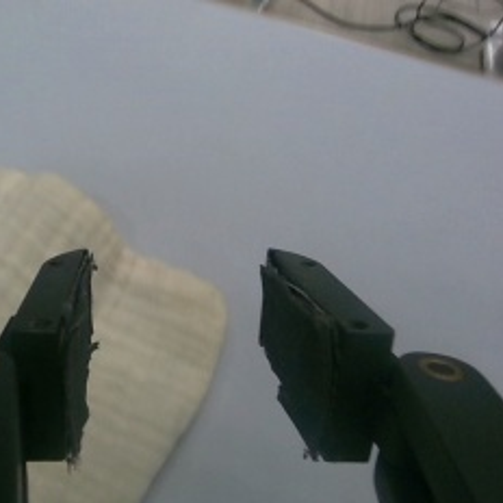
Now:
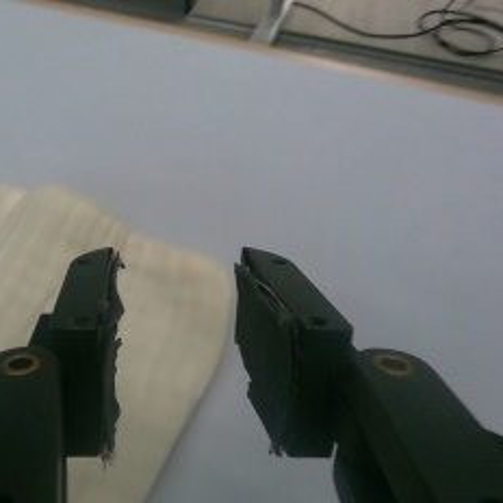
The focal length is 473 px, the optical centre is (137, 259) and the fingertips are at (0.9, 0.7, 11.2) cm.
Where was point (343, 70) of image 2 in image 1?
[339, 41]
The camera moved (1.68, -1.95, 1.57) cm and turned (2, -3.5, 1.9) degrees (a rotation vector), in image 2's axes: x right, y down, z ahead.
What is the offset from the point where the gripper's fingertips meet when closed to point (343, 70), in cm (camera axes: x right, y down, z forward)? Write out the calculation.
In image 1: (339, 41)
Lens distortion: small
With the camera's turn undone = (339, 41) rotated by (-2, 3.5, -1.9) degrees = (363, 48)
Disparity in y = 48 - 70 = -22 px
Pixels from centre = 48 - 259 = -211 px
Depth = (focal length · move down - pixels from centre · move ahead) / disparity = (473 · (-1.95) - (-211) · 1.57) / (-22) = (-922.35 - (-331.27)) / (-22) = -591.08 / (-22) = 26.9 cm
Right of the camera ≈ 11.8 cm
Down from the camera ≈ -10.9 cm
Offset = (right, down, depth) - fingertips = (11.8, -10.9, 26.9) - (0.9, 0.7, 11.2) = (10.9, -11.6, 15.7) cm
Between the fingers? no
